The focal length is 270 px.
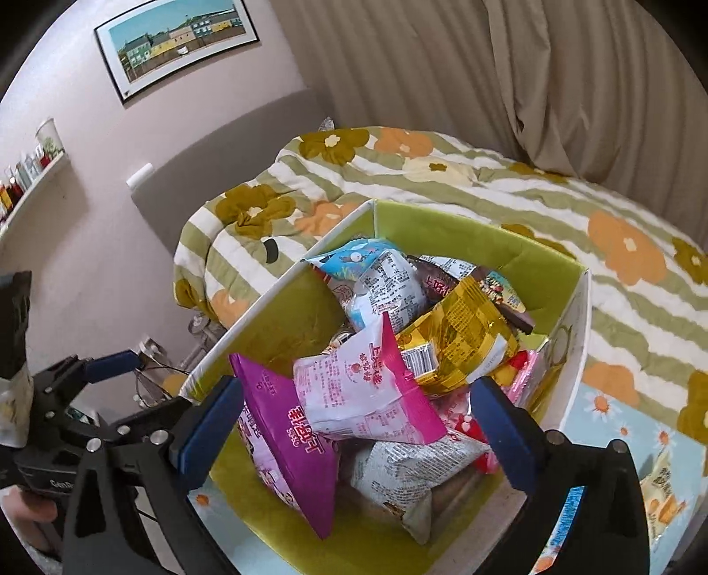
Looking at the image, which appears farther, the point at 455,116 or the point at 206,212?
the point at 455,116

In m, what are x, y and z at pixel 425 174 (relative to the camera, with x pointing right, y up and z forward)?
(0.238, 0.419, 0.808)

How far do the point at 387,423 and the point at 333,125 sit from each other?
1505 millimetres

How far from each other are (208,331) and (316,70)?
1.404 meters

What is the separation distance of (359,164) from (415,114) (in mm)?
459

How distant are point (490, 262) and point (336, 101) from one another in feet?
4.452

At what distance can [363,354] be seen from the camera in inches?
6.79

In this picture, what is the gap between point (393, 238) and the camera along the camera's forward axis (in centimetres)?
30.9

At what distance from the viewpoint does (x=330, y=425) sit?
17.0cm

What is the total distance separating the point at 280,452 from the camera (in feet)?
0.503

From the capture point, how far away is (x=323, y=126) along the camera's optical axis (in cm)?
122.6

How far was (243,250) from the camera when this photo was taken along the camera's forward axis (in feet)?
2.678

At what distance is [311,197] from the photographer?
3.003 ft

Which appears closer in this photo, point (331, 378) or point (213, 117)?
point (331, 378)

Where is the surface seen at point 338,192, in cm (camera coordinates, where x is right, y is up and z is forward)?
(-5.6, 40.6, 95.5)

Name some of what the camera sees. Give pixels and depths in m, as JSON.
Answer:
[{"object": "purple packet", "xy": [283, 425], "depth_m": 0.168}, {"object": "white box", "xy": [465, 235], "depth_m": 0.251}, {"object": "pink-and-white packet", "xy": [354, 398], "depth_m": 0.167}]

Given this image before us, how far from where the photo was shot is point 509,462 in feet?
0.218

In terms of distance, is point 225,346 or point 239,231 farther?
point 239,231
